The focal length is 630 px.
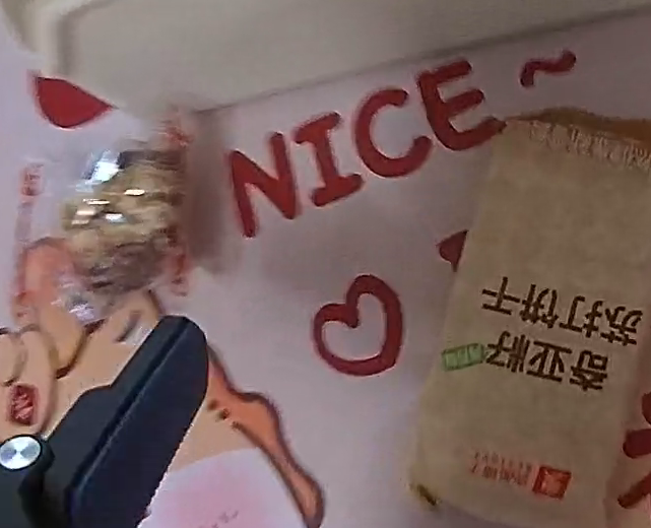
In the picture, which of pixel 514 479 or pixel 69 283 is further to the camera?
pixel 69 283

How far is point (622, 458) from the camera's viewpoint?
6.27 inches

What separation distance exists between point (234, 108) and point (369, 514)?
143 mm

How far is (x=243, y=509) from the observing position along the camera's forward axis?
0.615 feet

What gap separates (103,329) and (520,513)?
0.489 feet

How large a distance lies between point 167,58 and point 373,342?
0.104 m

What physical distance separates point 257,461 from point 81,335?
0.080m

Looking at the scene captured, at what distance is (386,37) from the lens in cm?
18.1

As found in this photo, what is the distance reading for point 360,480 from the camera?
0.589ft

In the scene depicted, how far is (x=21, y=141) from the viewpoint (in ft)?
0.805

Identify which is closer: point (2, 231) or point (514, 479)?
point (514, 479)

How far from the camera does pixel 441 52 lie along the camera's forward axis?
19.7 centimetres

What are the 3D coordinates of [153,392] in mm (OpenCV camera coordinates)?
(-28, 21, 97)

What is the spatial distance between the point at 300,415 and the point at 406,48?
0.120 metres

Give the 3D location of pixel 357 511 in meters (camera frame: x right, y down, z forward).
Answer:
(0.007, 0.075, 0.178)

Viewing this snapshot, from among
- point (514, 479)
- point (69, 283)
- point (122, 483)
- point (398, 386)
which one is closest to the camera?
point (122, 483)

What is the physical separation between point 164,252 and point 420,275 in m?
0.077

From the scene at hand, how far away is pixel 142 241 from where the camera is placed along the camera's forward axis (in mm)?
182

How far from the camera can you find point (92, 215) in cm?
18.9

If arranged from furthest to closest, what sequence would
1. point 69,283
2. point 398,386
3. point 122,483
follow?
point 69,283 > point 398,386 > point 122,483

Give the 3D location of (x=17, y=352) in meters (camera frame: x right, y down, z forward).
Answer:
(-0.121, 0.039, 0.224)

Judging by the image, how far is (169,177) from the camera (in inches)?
7.33

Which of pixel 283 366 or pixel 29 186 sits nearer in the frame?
pixel 283 366
